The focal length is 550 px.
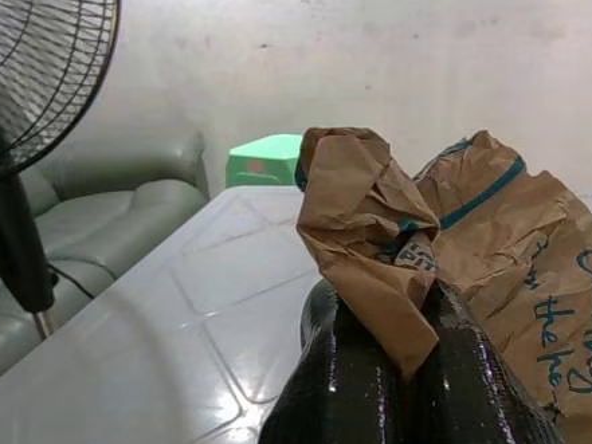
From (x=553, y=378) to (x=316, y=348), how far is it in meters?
0.073

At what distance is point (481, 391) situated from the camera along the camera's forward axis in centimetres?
5.8

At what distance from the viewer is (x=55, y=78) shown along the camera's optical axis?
527 millimetres

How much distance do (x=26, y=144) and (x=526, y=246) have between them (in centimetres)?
54.7

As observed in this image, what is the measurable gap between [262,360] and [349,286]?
10.81 inches

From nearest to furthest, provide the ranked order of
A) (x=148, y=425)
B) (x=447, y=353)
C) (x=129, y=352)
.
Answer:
(x=447, y=353), (x=148, y=425), (x=129, y=352)

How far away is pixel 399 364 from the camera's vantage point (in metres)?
0.065

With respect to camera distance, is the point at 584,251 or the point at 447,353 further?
the point at 584,251

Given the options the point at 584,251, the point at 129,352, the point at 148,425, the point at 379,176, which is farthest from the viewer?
the point at 129,352

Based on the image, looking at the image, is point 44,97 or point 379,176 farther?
point 44,97

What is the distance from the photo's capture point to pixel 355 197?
0.094 m

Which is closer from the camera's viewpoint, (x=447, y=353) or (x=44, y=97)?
(x=447, y=353)

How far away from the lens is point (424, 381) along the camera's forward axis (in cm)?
6.2

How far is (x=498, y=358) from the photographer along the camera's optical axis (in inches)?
2.57

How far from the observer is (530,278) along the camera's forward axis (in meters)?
0.120

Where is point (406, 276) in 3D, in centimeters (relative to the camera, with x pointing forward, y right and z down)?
(7.5, 1.6, 0.8)

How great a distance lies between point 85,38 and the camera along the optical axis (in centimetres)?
49.8

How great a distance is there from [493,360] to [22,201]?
0.648 m

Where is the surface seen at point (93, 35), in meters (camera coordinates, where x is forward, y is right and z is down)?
(0.494, -0.172, -0.159)

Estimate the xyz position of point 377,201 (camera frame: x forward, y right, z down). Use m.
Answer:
(0.096, 0.015, -0.003)

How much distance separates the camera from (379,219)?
9.2 centimetres

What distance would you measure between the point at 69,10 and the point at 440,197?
460mm

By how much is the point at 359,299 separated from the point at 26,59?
21.65 inches
